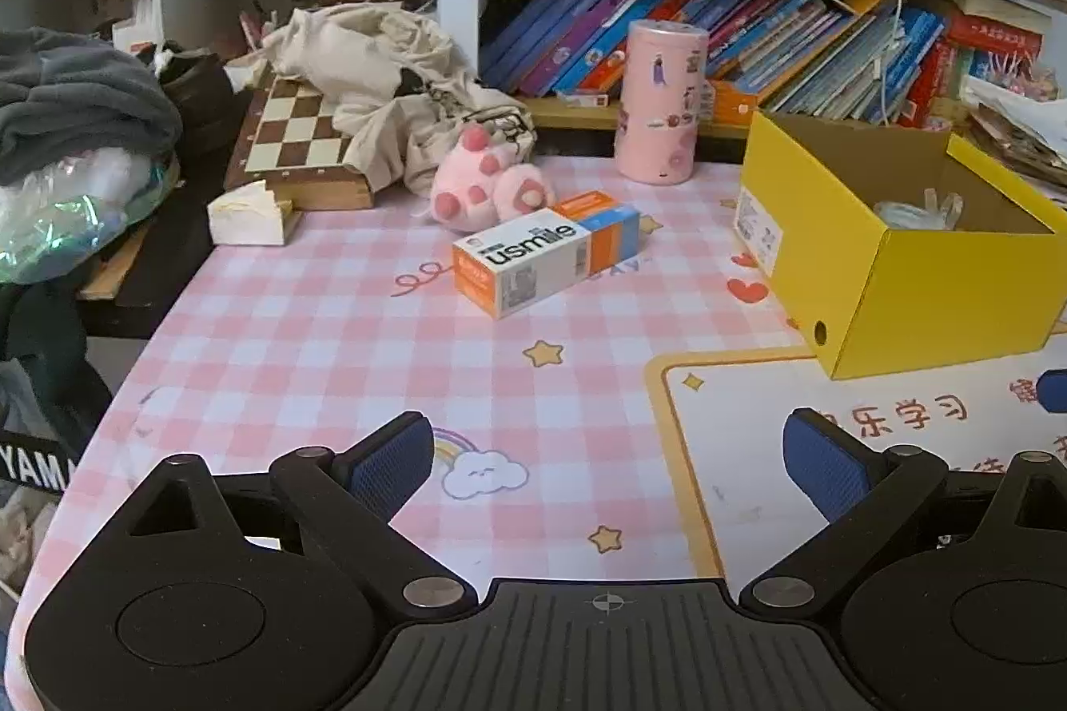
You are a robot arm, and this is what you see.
Viewing this photo upside down, on which side of the pink plush toy does the white wedge appear: left or right?
1. left
2. right
Answer: 2.
If you nudge a selection box from the pink plush toy to the white wedge on this image using arrow keys, do you press left or right?
1. left
2. right
Answer: 1.
Suppose the image is cut in two down the middle and only the left piece is saved. Is the part of the chessboard seen at [298, 138] in the saved piece?
1. yes
2. no
Answer: 1.
